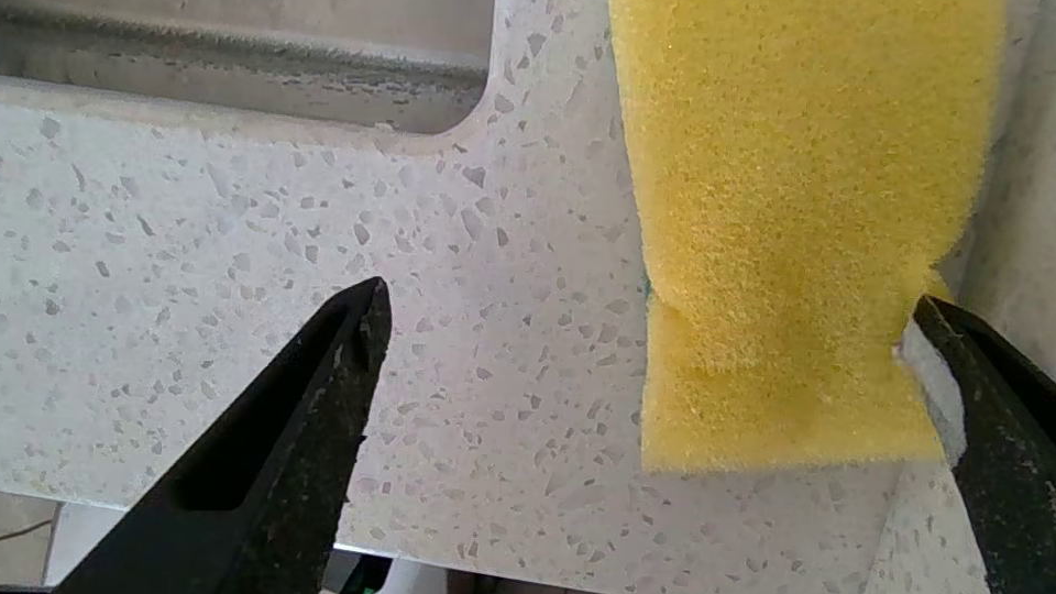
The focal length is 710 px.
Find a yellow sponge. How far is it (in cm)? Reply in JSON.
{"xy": [805, 197], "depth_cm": 13.3}
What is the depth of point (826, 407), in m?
0.148
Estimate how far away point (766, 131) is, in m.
0.129
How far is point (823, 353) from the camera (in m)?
0.145
